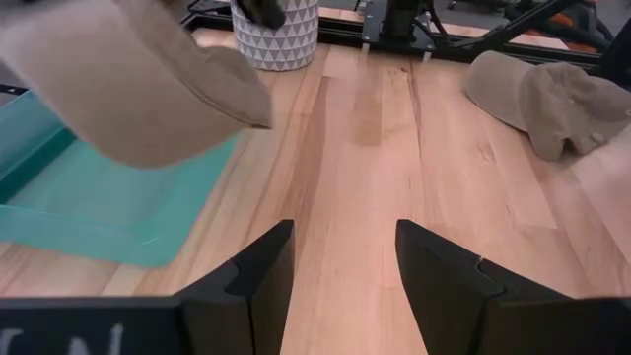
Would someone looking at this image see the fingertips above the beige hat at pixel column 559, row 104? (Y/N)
N.
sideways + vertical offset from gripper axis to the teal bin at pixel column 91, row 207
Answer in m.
The sideways and vertical offset from the gripper's axis to the teal bin at pixel column 91, row 207 is 0.214 metres to the left and 0.064 metres down.
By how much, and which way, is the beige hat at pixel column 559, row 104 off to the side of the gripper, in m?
For the beige hat at pixel column 559, row 104: 0.288 metres to the right.
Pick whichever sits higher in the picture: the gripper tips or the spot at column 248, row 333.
In the picture, the gripper tips appear higher than the spot at column 248, row 333.
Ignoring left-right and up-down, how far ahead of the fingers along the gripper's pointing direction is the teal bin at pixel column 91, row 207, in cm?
16.1 centimetres in the pointing direction.
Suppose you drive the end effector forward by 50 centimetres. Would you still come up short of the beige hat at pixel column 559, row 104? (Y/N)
N
